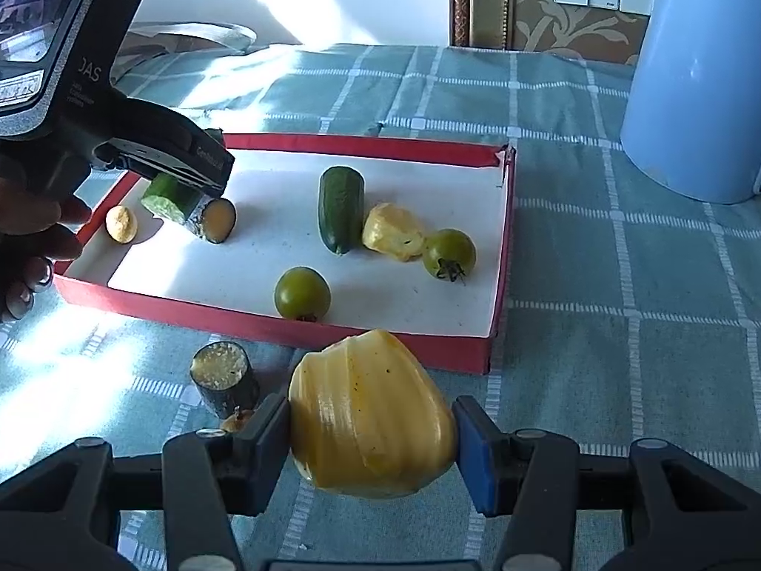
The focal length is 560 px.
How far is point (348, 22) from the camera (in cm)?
78.1
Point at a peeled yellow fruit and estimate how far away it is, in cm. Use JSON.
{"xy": [372, 418], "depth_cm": 13.0}
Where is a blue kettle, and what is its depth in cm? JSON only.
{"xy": [724, 63], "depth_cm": 34.4}
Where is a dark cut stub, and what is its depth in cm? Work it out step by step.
Position in the image: (224, 370)
Edges: (200, 395), (251, 365)
Size in the image = √((251 - 200)² + (395 - 365)²) = 59 px
Physical size ≈ 3.3 cm
Depth = focal length × physical size / size in the image = 560 × 3.3 / 59 = 31.3 cm
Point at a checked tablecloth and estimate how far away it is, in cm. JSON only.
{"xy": [672, 374], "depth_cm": 30.6}
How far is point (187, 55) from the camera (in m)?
0.69
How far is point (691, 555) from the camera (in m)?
0.05
